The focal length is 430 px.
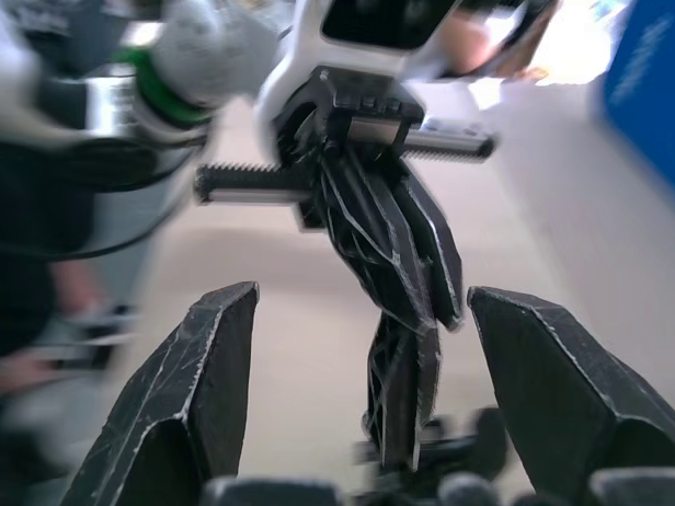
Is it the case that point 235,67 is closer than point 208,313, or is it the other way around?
point 208,313

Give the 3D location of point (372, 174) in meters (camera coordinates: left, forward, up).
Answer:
(-0.011, 0.137, 0.025)

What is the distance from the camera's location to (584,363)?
0.066 m

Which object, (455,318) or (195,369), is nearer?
(195,369)

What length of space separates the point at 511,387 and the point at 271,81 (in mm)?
135

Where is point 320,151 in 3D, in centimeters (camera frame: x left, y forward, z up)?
(0.6, 14.5, 3.4)

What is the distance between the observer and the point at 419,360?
10.6cm

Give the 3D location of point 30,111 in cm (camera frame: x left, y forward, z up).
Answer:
(19.4, 26.7, 9.0)

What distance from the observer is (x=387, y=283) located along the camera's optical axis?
108 millimetres

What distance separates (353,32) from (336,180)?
1.96 inches

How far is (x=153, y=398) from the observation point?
0.202 feet

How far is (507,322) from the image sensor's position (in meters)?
0.086

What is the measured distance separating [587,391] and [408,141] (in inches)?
4.61

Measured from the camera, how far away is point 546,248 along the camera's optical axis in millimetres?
419

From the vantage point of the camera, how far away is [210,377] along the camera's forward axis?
0.221 ft

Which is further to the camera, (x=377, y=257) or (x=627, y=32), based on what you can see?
(x=627, y=32)

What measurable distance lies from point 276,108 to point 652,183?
0.496 metres

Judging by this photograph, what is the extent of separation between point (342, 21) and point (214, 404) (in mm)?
122

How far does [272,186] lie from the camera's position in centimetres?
15.7

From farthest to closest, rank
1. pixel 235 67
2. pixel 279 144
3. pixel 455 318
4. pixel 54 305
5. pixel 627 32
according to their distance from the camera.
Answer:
pixel 54 305
pixel 627 32
pixel 235 67
pixel 279 144
pixel 455 318

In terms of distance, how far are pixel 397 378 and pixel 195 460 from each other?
0.188ft

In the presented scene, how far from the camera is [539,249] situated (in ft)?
1.369

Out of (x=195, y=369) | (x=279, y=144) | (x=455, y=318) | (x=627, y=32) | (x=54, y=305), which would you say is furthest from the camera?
(x=54, y=305)
